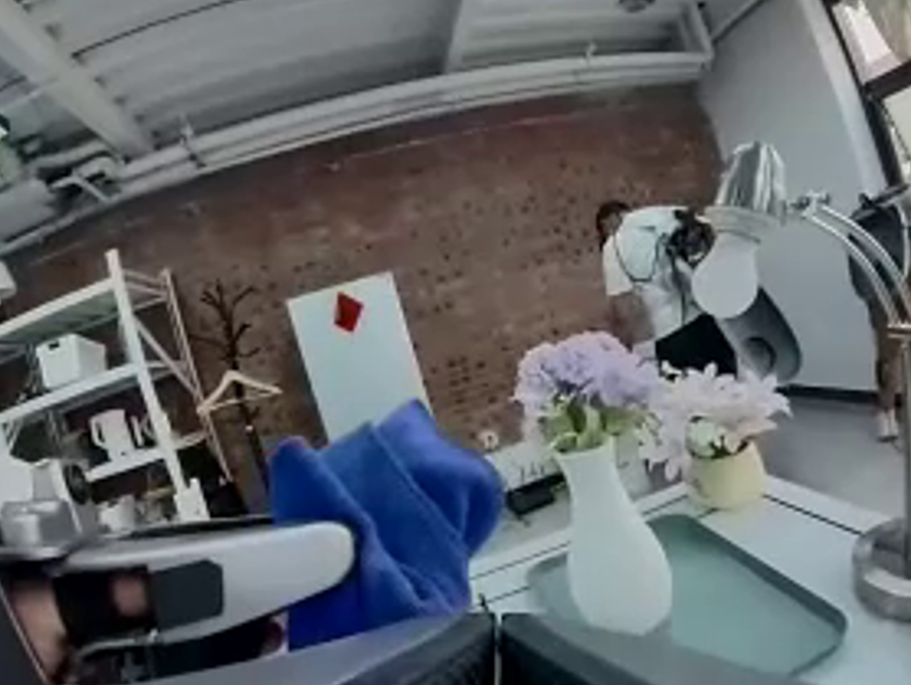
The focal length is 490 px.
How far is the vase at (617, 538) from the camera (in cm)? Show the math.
True size ≈ 8.0 cm
Endpoints: (571, 542), (653, 535)
Apparent size = √((653 - 571)² + (542 - 535)²) = 82 px
Depth = focal length · true size / apparent size = 490 · 8.0 / 82 = 47.8 cm
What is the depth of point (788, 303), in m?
3.34
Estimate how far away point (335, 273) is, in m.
2.87
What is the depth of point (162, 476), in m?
2.21
